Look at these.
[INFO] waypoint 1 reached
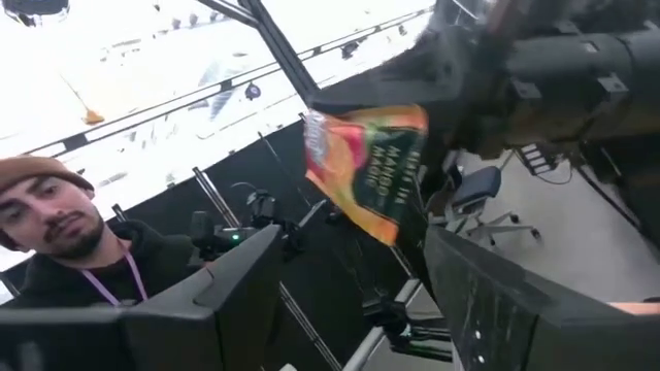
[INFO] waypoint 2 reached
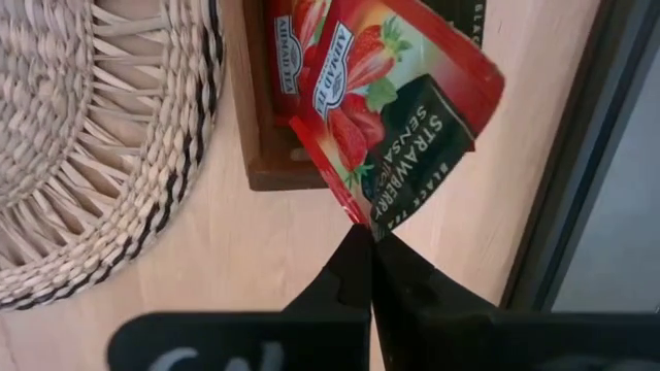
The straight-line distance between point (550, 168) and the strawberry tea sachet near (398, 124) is 0.15 m.
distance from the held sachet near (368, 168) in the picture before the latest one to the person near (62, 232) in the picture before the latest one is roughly 0.70 m
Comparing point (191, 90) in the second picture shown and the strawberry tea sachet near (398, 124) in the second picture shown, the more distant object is point (191, 90) in the second picture shown.
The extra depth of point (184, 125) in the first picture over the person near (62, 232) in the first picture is 1.68 m.
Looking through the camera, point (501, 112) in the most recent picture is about 0.18 m away.
